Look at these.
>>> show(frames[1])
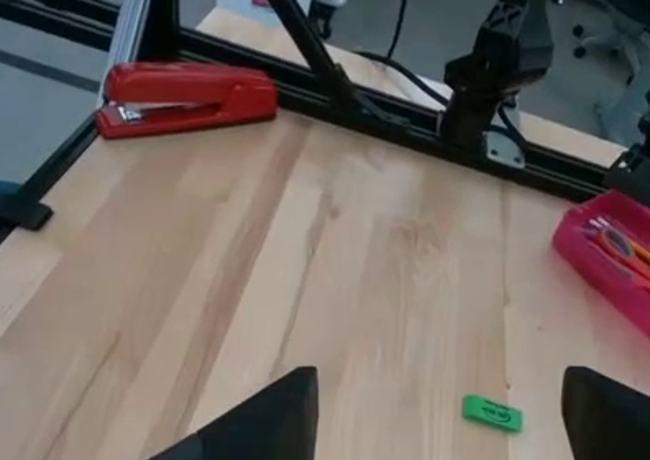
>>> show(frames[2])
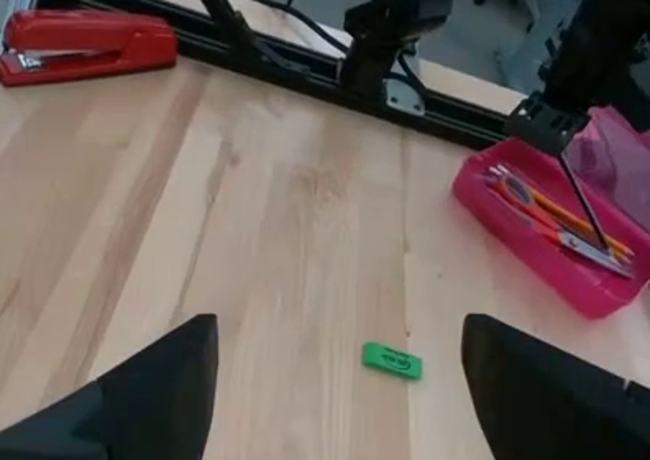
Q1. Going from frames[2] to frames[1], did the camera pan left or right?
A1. left

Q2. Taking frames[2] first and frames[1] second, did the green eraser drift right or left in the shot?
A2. right

